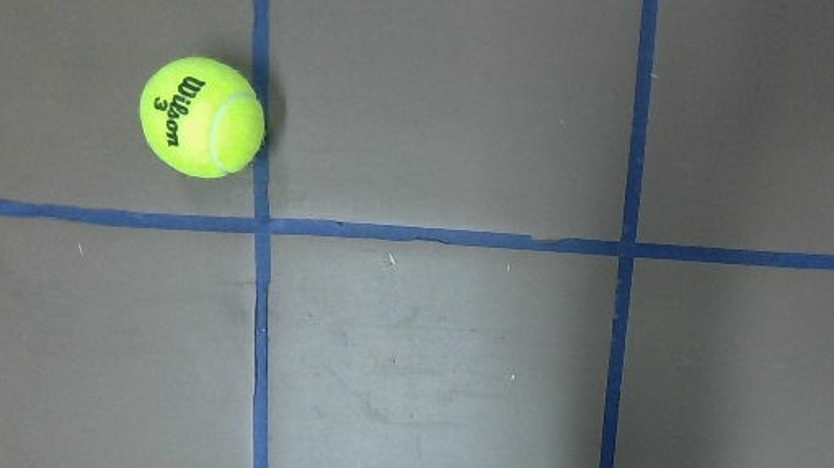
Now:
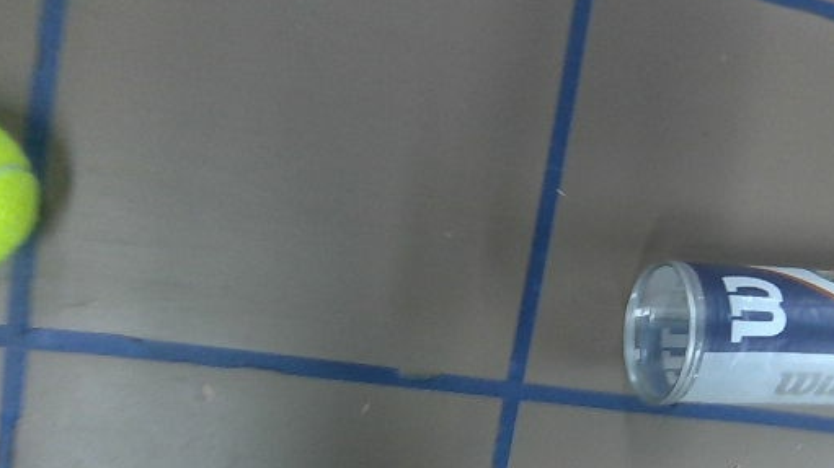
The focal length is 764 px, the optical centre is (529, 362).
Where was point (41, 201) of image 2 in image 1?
[266, 122]
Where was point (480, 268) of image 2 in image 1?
[592, 146]
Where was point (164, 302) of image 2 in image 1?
[356, 193]
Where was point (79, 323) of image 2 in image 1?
[301, 213]
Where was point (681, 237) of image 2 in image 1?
[772, 102]
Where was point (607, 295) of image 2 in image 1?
[706, 161]
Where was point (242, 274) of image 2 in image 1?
[409, 167]
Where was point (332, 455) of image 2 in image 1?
[485, 307]
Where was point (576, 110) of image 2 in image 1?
[666, 0]
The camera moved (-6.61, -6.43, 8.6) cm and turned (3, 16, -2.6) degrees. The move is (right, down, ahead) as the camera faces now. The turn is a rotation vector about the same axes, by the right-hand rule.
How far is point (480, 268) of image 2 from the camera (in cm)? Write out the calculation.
In image 1: (592, 146)
Lens distortion: small
Corrected for the turn = (592, 146) rotated by (-3, -16, 2.6) degrees = (386, 184)
Shift in x = 386 − 480 = -94 px
Pixels from centre = 386 − 529 = -143 px
Depth = (focal length × move right − pixels from centre × move ahead) ÷ shift = (764 × (-6.61) − (-143) × 8.6) ÷ (-94) = (-5050.04 − (-1229.8)) ÷ (-94) = -3820.24 ÷ (-94) = 40.6 cm
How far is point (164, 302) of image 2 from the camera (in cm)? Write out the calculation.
In image 1: (356, 193)
Lens distortion: small
Corrected for the turn = (356, 193) rotated by (-3, -16, 2.6) degrees = (121, 205)
Shift in y = 205 − 302 = -97 px
Pixels from centre = 205 − 362 = -157 px
Depth = (focal length × move down − pixels from centre × move ahead) ÷ shift = (764 × (-6.43) − (-157) × 8.6) ÷ (-97) = (-4912.52 − (-1350.2)) ÷ (-97) = -3562.32 ÷ (-97) = 36.7 cm
